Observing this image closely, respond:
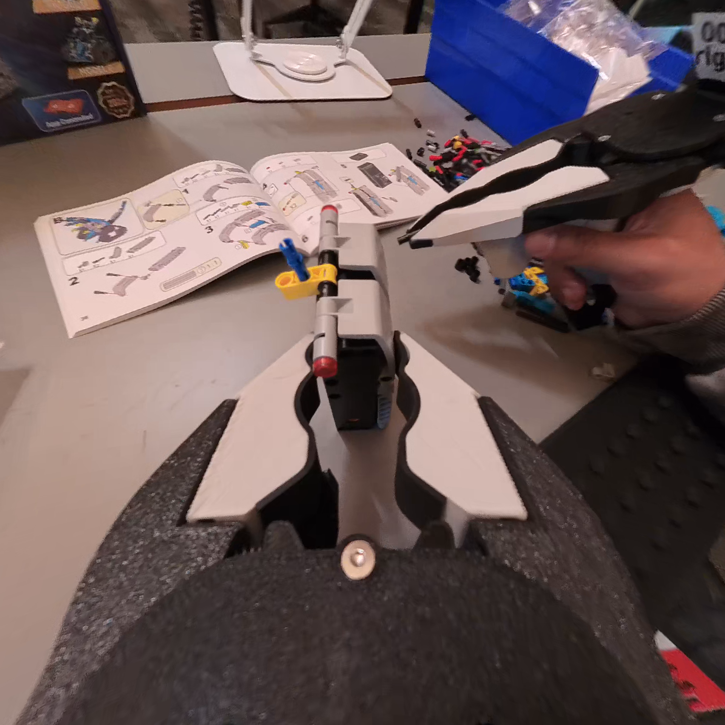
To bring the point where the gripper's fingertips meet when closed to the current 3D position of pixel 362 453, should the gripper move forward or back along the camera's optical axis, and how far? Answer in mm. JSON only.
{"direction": "forward", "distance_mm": 42}

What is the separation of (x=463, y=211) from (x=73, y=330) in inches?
10.41

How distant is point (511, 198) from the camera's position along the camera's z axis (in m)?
0.168

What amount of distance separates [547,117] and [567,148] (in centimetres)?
27.2

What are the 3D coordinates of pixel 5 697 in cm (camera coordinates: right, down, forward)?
(-14.8, 13.8, 12.6)

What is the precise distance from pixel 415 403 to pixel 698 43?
0.229m

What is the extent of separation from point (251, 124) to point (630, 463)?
48.6 centimetres

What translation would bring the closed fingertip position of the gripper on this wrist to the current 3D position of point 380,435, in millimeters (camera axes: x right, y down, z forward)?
(12, 63, 49)

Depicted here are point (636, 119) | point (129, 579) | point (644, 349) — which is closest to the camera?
point (129, 579)

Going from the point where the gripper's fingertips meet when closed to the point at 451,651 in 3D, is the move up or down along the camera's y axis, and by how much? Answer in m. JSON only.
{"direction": "down", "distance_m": 0.054}

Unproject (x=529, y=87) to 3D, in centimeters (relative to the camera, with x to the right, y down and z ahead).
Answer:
(20.4, -33.6, 37.1)

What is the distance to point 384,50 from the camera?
523mm

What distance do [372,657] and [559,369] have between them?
26.5 cm

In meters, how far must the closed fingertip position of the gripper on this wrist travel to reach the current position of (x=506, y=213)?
0.103

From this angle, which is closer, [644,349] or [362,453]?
[362,453]

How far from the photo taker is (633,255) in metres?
0.172

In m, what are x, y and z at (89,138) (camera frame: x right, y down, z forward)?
(-0.271, -0.222, 0.303)

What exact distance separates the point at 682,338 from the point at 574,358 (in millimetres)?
67

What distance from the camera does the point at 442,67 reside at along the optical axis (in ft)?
1.500

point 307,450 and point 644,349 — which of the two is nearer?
point 307,450

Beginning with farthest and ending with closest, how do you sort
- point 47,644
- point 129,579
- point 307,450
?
point 47,644
point 307,450
point 129,579

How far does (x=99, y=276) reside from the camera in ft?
0.739

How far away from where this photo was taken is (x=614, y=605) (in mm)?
50

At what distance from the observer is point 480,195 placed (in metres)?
0.188

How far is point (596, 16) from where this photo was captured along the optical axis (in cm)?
38.0

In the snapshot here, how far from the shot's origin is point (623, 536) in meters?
0.173
